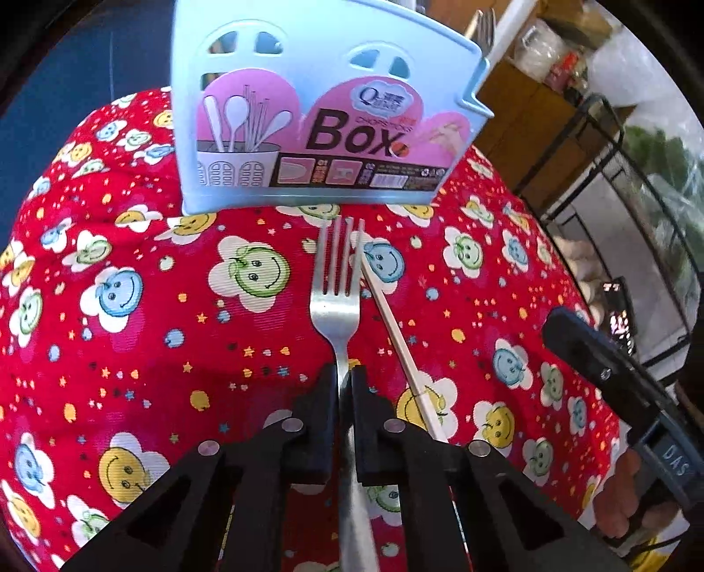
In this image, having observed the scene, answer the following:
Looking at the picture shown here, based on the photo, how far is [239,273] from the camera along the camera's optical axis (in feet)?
0.40

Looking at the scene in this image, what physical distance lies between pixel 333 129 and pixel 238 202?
0.07m

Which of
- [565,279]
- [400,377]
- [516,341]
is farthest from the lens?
[565,279]

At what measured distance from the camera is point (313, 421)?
82 mm

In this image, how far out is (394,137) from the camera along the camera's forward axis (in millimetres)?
129

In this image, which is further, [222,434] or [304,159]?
[304,159]

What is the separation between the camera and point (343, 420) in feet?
0.34

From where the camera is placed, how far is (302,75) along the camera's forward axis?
3.36 inches

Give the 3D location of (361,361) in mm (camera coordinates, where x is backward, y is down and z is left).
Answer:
(-128, 28, -7)

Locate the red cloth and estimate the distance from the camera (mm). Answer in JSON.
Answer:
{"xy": [132, 352], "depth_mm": 94}

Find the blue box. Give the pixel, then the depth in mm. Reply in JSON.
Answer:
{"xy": [317, 110], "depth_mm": 103}

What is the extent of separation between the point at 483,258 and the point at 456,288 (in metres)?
0.04

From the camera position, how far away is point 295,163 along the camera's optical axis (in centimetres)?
13.0

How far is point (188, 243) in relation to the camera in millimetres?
119

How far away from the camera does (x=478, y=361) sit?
0.489 feet

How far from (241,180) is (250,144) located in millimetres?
23

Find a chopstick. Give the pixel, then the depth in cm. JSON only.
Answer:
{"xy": [396, 334], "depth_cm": 13.4}

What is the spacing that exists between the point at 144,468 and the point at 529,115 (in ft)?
3.79

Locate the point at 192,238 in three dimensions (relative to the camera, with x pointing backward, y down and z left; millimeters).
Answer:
(-121, -32, 79)

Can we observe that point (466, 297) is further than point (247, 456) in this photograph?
Yes
